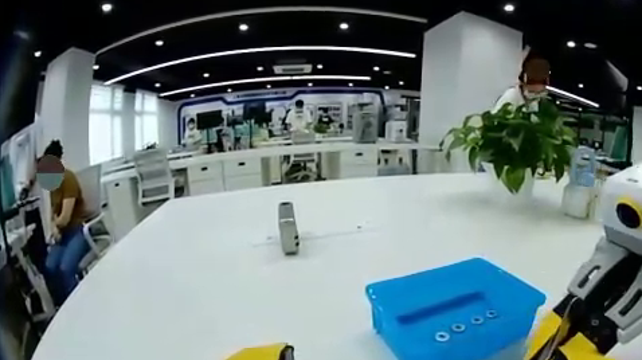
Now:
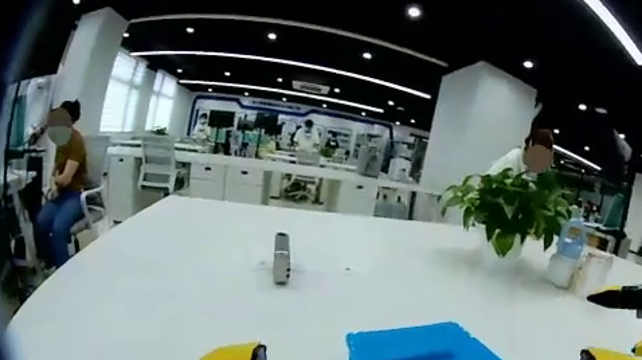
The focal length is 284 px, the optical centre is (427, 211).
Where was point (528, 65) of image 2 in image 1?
[509, 8]
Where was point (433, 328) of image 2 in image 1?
[458, 267]
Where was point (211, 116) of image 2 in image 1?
[198, 119]
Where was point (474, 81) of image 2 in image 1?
[457, 32]
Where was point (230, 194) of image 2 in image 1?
[231, 187]
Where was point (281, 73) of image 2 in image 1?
[260, 61]
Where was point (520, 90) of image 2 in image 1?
[505, 35]
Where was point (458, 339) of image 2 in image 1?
[487, 275]
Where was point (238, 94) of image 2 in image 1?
[221, 92]
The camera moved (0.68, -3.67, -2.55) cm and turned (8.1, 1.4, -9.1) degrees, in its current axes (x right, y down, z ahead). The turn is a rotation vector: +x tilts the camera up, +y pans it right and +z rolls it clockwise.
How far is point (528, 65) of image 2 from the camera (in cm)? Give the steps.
Same point in image 1: (509, 8)
Lens distortion: too large to triangulate
Depth ≈ 299.5 cm
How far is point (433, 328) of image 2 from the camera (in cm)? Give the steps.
Same point in image 1: (458, 267)
Lens distortion: too large to triangulate
Depth ≈ 36.7 cm
